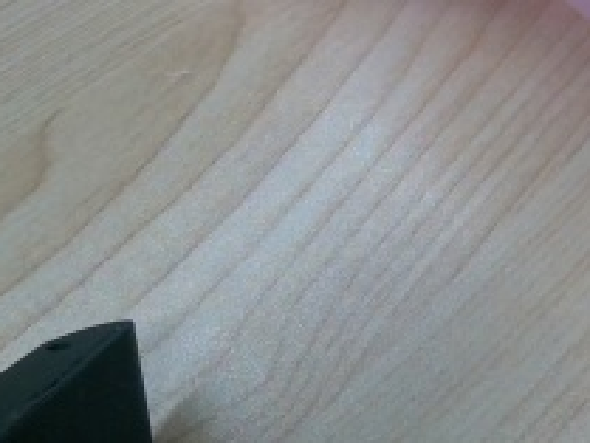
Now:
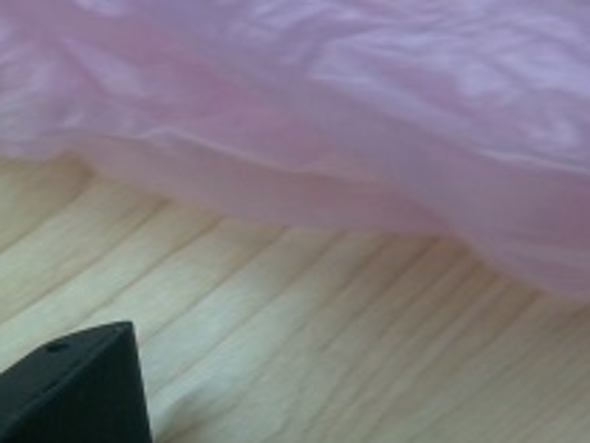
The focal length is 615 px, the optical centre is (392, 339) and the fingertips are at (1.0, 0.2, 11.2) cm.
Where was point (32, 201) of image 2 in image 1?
out of view
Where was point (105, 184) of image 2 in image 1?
[64, 174]
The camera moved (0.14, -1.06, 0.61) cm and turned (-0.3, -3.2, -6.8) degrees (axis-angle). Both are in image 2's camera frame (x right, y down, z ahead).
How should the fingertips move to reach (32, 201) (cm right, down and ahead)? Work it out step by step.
Same point in image 1: out of view, so can't triangulate
Estimated depth ~ 11.8 cm
Right of the camera = (x - centre x) * depth / focal length = (32 - 392) * 11.8 / 615 = -6.9 cm
Down from the camera = (y - centre y) * depth / focal length = (201 - 339) * 11.8 / 615 = -2.6 cm
From the fingertips = (right, down, depth) - fingertips = (-6.9, -2.6, 11.8) - (1.0, 0.2, 11.2) = (-7.9, -2.8, 0.6) cm
Between the fingers? no
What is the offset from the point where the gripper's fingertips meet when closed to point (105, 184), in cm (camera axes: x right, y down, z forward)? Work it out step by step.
Same point in image 1: (64, 174)
Lens distortion: small
Without the rotation = (64, 174) rotated by (0.3, 3.2, 6.8) degrees = (128, 140)
Disparity in y = 140 - 184 = -44 px
Pixels from centre = 140 - 339 = -199 px
Depth = (focal length * move down - pixels from centre * move ahead) / disparity = (615 * (-1.06) - (-199) * 0.61) / (-44) = (-651.9 - (-121.39)) / (-44) = -530.51 / (-44) = 12.1 cm
Right of the camera = (x - centre x) * depth / focal length = (105 - 392) * 12.1 / 615 = -5.6 cm
Down from the camera = (y - centre y) * depth / focal length = (184 - 339) * 12.1 / 615 = -3.0 cm
From the fingertips = (right, down, depth) - fingertips = (-5.6, -3.0, 12.1) - (1.0, 0.2, 11.2) = (-6.6, -3.2, 0.9) cm
Between the fingers? no
